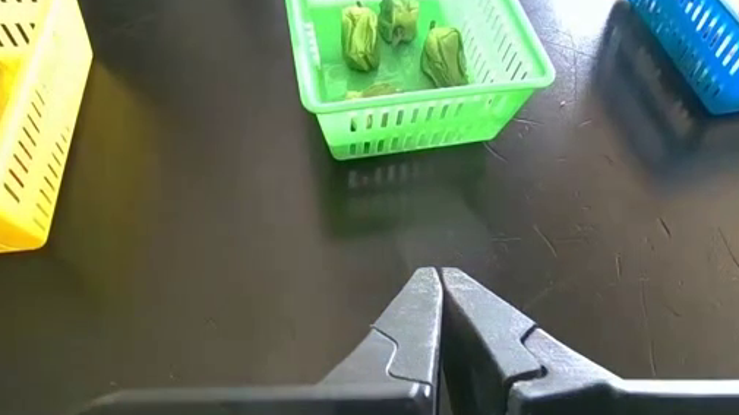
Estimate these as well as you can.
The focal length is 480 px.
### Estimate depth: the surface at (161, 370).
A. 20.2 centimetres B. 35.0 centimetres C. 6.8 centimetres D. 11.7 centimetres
A

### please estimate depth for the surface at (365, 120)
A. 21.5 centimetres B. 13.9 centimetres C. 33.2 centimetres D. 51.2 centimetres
A

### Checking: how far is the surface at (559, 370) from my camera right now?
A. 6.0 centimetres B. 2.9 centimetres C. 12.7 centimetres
A

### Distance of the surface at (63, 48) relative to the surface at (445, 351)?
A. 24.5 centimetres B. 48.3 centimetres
A

